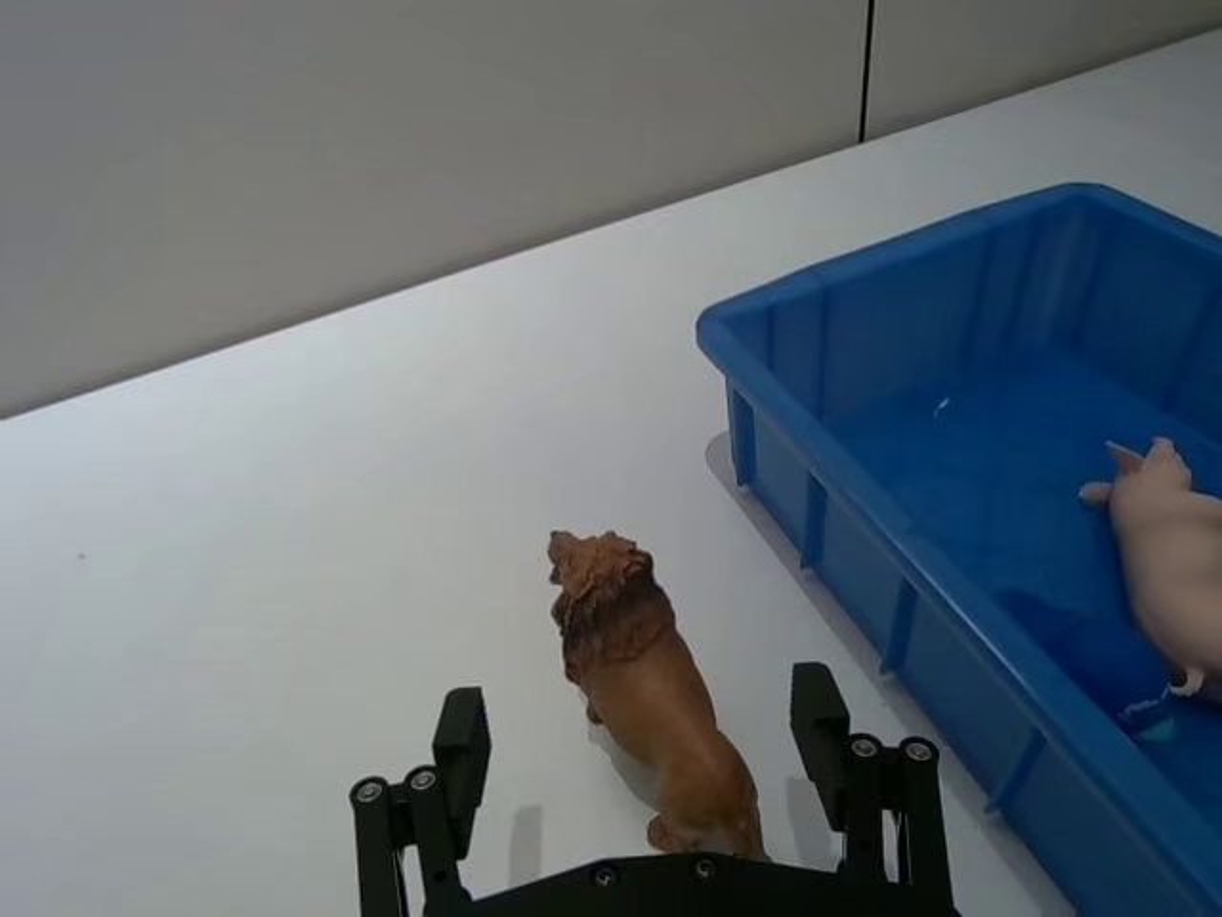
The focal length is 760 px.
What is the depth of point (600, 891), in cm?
12.1
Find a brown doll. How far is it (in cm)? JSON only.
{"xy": [625, 650], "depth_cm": 18.7}
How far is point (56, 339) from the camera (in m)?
0.394
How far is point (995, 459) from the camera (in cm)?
28.7
